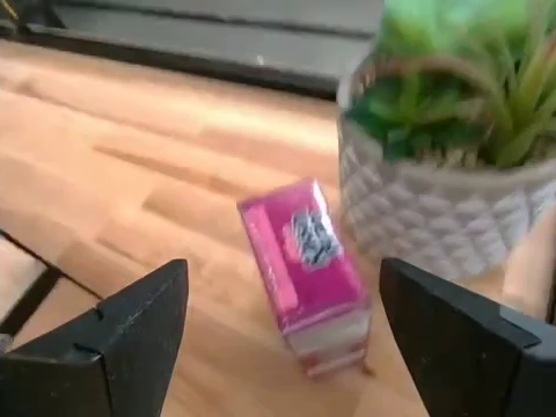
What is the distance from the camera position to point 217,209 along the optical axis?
13.42 inches

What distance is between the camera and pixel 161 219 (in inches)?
13.56

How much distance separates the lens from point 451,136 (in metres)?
0.184

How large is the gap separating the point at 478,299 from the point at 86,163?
42.0cm

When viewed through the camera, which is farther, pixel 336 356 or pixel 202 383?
pixel 202 383

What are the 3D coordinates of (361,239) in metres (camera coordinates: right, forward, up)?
(0.059, 0.273, -0.022)

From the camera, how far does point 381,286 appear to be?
107 millimetres

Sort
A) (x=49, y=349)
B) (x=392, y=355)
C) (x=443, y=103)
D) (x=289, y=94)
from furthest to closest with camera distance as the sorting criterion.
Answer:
(x=289, y=94) > (x=392, y=355) > (x=443, y=103) > (x=49, y=349)

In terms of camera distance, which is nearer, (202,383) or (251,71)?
(202,383)

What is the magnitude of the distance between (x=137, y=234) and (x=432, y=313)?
1.004 ft

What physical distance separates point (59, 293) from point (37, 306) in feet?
0.071

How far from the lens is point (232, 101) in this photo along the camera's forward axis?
0.420 meters

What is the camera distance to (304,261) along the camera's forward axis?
6.59 inches

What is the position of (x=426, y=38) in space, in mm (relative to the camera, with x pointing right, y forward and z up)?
(67, 176, 78)

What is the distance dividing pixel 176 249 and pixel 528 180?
10.04 inches

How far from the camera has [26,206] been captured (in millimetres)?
382

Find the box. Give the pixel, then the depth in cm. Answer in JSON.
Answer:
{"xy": [306, 272], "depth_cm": 16.4}

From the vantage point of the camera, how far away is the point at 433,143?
0.188 meters
